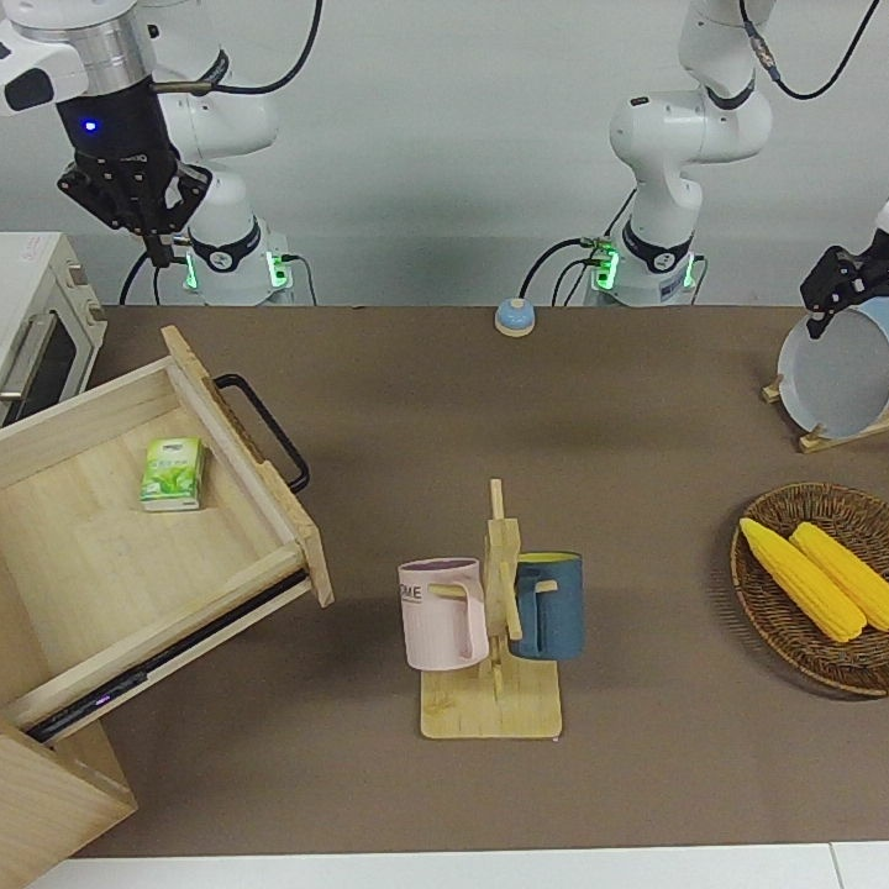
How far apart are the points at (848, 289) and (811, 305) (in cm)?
3.6
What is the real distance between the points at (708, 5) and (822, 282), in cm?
52.4
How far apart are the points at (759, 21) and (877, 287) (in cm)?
52.2
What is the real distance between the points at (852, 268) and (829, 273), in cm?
2.0
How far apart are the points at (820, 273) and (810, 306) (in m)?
0.03
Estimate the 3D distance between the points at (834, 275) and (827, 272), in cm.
0.9
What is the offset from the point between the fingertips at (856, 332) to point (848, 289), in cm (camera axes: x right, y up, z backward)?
-3.8, 3.2, 5.8
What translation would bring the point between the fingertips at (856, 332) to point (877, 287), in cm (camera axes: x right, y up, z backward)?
-2.3, 3.1, 7.8
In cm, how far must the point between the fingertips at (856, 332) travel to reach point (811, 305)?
8.9
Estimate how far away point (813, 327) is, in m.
0.76
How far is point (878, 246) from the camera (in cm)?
67.4
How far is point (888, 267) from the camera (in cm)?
68.3
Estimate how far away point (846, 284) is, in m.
0.72
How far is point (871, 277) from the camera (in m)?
0.69
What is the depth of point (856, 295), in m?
0.71
